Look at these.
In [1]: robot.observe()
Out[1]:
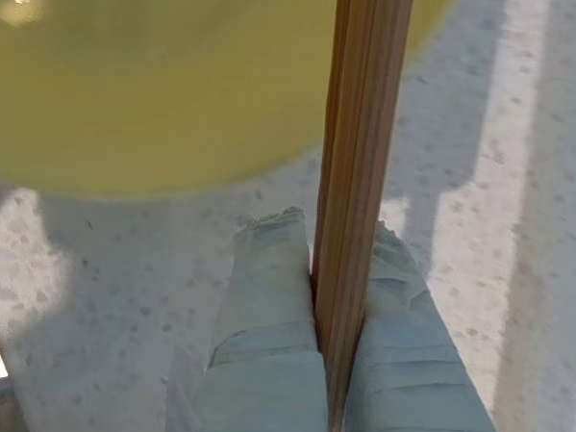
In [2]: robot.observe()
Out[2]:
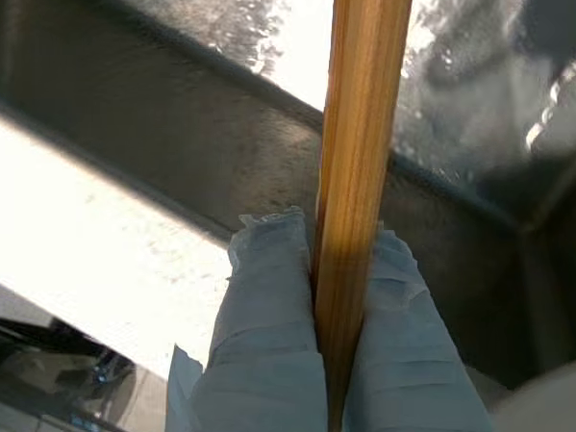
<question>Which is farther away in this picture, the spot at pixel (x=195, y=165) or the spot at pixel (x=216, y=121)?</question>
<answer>The spot at pixel (x=216, y=121)</answer>
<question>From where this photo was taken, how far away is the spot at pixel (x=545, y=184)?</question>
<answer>46.5 centimetres</answer>
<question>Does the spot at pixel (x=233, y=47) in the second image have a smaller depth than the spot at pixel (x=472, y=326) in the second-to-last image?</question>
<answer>No</answer>
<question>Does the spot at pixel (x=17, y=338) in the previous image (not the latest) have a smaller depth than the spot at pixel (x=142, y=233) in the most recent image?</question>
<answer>Yes</answer>
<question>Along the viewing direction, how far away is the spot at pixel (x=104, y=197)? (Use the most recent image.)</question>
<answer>31.1 centimetres</answer>
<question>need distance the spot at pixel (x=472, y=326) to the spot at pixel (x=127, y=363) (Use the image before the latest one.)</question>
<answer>11.9 centimetres</answer>
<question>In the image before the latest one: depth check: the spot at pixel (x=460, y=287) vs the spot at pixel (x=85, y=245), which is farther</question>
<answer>The spot at pixel (x=460, y=287)</answer>
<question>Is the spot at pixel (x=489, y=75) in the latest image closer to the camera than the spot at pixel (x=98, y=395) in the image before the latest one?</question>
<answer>No</answer>
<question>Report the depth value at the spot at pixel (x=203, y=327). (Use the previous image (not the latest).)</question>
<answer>18.2 centimetres</answer>
